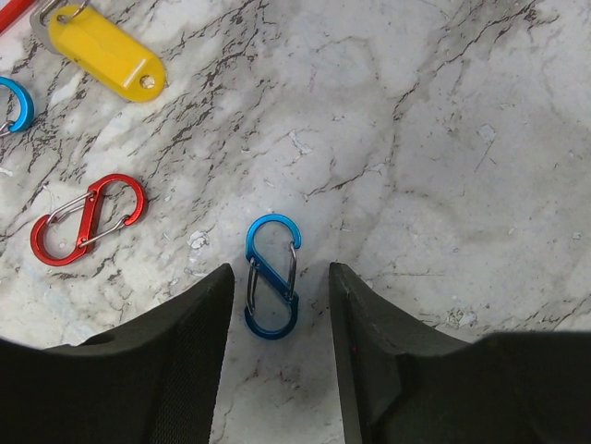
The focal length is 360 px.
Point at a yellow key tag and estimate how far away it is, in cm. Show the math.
Pixel: (106, 52)
Endpoints: (91, 73), (122, 31)
Apparent span = sqrt((122 - 91)^2 + (73 - 31)^2) = 52 px
True span ≈ 2.1 cm
Distance from the camera = focal length * true span / apparent span = 360 * 2.1 / 52 = 14.5 cm
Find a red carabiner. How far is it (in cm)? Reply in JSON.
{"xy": [88, 219], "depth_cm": 14.5}
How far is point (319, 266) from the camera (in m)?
0.153
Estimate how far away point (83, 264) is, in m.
0.152
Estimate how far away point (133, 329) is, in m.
0.080
